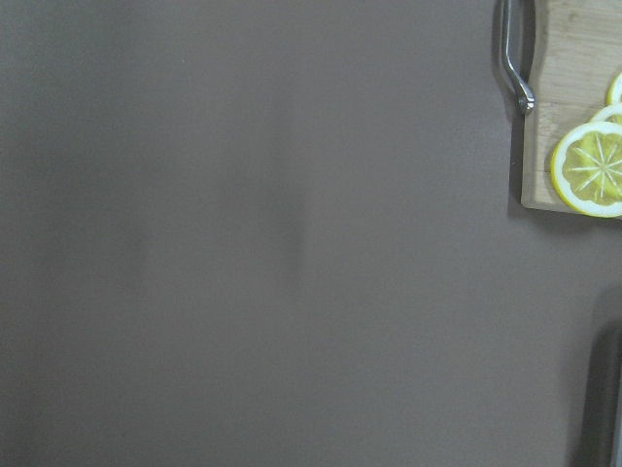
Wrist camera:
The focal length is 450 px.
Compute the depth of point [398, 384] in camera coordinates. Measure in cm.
Around 27.3cm.
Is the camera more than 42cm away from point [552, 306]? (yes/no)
No.
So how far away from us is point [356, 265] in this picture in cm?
Around 28.0cm.
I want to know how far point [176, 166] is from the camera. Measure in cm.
Around 28.2cm.
